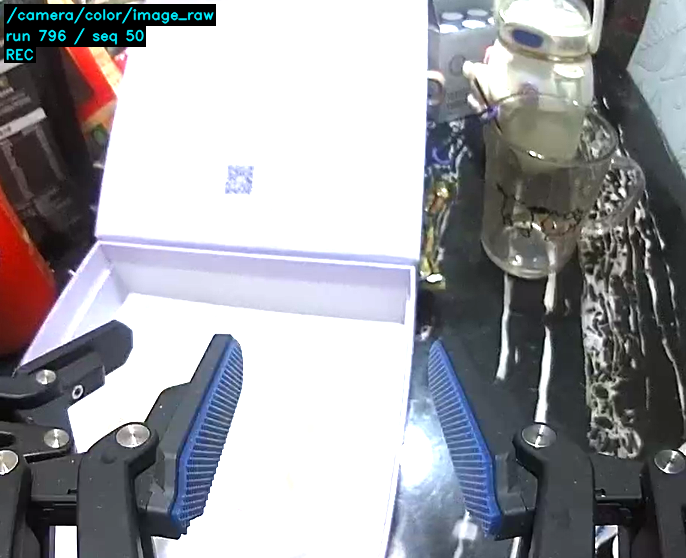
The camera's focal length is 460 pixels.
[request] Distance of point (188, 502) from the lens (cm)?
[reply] 7.4
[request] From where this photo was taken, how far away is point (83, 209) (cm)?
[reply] 35.9
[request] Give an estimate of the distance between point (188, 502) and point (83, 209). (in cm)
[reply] 36.2
